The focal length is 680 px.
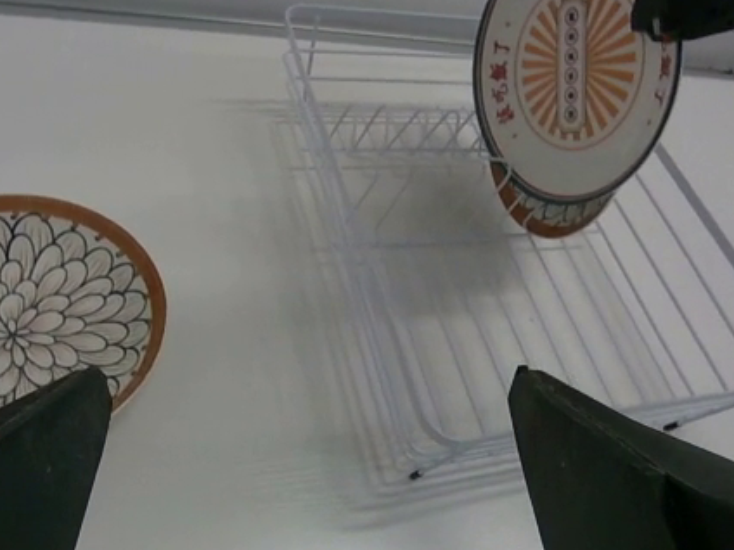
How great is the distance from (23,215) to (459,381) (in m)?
0.351

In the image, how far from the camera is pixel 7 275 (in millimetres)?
472

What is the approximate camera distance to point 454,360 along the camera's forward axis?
54.4 centimetres

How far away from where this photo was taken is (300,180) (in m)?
0.620

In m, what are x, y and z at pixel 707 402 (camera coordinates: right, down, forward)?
(0.249, 0.094, 0.502)

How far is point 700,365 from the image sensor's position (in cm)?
61.4

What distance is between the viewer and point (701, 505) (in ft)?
0.248

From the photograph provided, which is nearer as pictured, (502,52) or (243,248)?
(502,52)

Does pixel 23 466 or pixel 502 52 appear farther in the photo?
pixel 502 52

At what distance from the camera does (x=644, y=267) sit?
2.216ft

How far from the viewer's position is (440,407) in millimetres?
515

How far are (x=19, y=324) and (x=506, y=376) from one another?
36.7 cm

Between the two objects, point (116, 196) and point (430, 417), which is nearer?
point (430, 417)

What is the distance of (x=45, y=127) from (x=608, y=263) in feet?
1.739

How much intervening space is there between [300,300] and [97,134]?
0.781 ft

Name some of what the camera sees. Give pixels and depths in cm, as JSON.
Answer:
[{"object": "dish rack", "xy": [437, 450], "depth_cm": 49.2}]

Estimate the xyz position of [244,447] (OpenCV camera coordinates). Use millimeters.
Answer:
(-83, 117, 453)

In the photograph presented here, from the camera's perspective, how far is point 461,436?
504mm
